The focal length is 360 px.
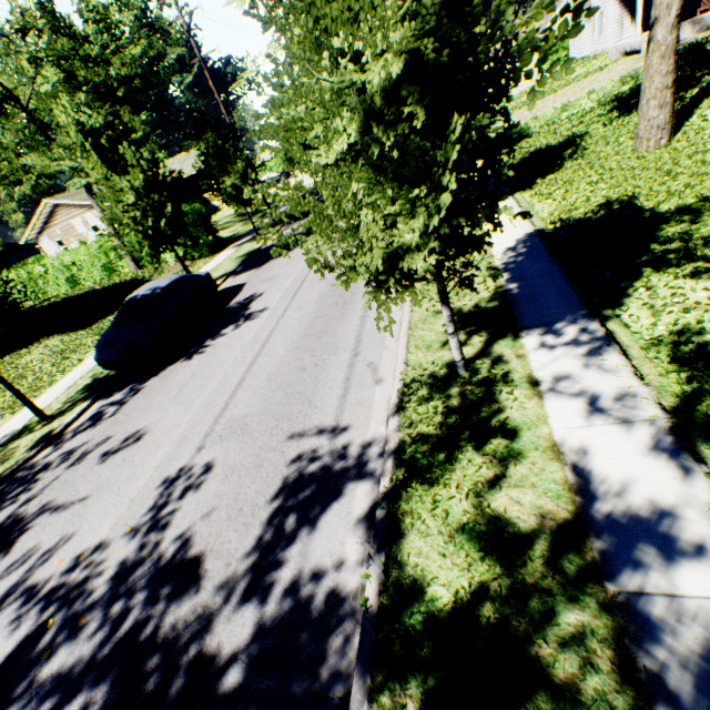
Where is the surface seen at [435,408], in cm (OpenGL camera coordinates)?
(116, -78, -514)

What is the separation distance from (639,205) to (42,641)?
12719 mm

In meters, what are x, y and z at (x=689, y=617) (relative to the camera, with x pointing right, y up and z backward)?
(2.49, -1.95, -2.64)

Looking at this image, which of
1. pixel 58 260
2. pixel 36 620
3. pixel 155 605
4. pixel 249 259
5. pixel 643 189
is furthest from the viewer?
pixel 58 260

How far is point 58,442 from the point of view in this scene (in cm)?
873

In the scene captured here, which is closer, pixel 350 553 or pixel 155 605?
pixel 350 553

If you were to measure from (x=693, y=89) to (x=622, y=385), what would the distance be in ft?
47.3

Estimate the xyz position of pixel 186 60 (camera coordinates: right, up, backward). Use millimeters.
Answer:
(-32371, 56730, -68375)

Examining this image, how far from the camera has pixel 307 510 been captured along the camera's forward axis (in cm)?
466

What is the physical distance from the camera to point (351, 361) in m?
7.21

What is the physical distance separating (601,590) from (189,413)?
7.39 metres

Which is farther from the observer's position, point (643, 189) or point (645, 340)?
point (643, 189)

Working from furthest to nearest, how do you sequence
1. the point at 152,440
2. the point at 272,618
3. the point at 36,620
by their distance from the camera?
the point at 152,440
the point at 36,620
the point at 272,618

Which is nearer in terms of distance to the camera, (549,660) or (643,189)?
(549,660)

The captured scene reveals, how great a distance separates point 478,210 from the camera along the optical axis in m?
3.41

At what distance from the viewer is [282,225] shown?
22.1 m

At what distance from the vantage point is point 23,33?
14.1 metres

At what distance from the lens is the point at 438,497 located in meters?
4.02

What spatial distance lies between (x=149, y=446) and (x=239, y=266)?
11.9 meters

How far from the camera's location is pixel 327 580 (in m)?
3.85

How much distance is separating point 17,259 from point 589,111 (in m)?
67.5

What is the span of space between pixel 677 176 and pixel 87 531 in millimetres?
13922

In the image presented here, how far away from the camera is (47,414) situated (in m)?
9.73
